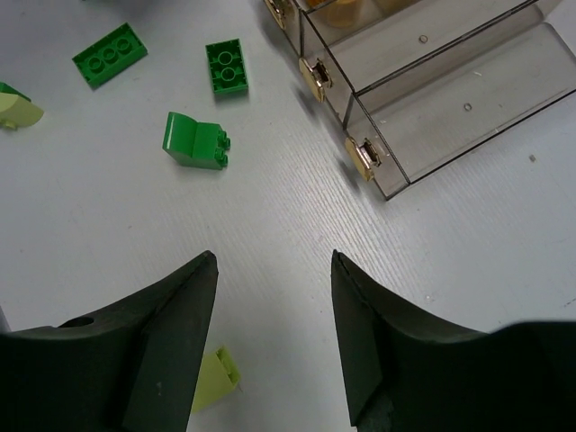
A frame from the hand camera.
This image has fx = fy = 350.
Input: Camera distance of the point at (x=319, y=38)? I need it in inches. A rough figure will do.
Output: 10
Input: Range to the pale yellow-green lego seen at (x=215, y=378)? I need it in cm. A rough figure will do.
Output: 27
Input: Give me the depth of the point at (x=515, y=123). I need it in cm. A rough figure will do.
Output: 32
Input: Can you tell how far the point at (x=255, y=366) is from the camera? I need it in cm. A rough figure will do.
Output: 30
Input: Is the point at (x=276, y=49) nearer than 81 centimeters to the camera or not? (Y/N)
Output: Y
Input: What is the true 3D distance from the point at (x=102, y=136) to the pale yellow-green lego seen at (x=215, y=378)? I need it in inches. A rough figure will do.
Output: 10
